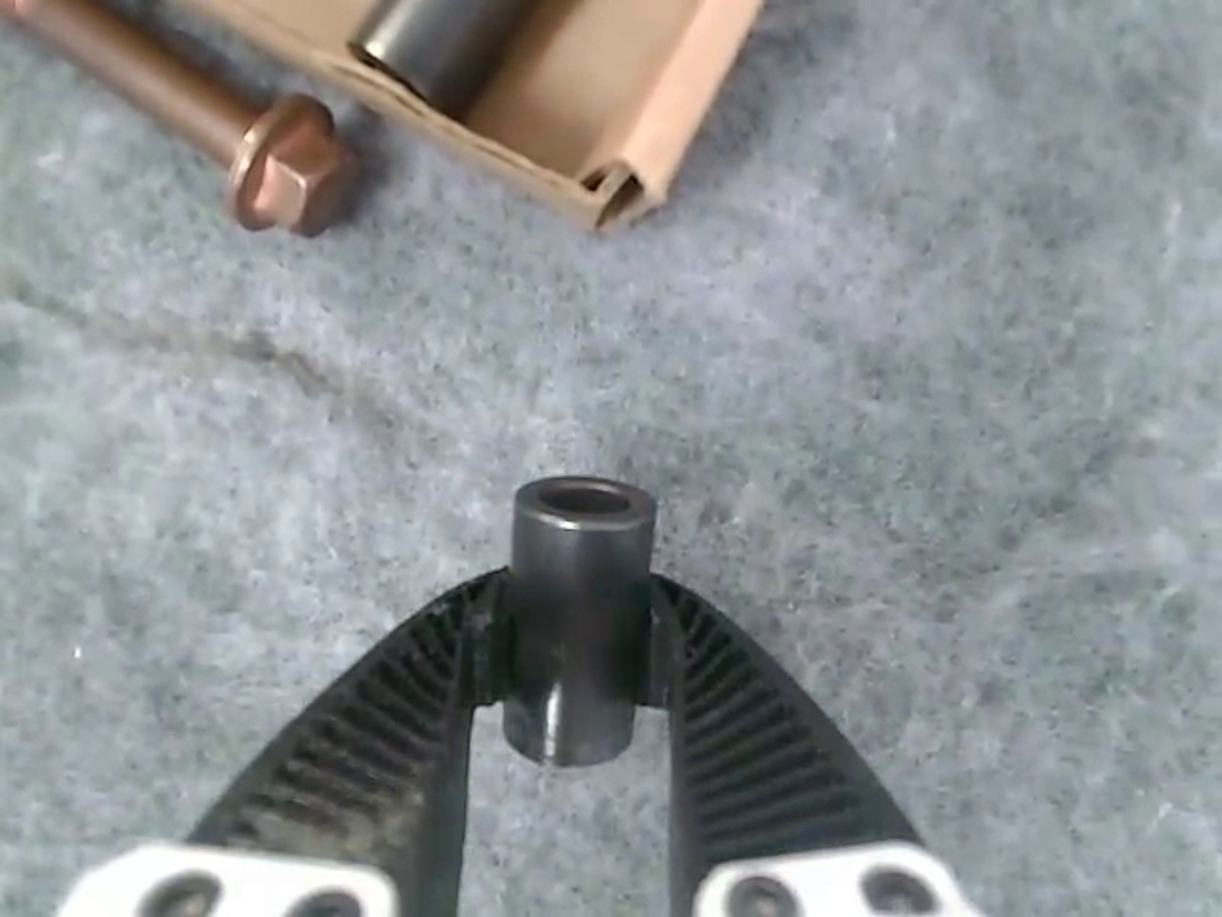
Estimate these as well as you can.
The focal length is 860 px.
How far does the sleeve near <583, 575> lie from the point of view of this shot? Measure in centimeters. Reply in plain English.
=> From the lens, the sleeve near <583, 575> is about 11.1 centimeters away.
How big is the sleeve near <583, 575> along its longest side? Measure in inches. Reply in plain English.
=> From one end to the other, the sleeve near <583, 575> is roughly 1.5 inches.
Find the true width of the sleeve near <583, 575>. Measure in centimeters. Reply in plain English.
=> A grasp on the sleeve near <583, 575> requires a jaw opening of about 1.9 centimeters.
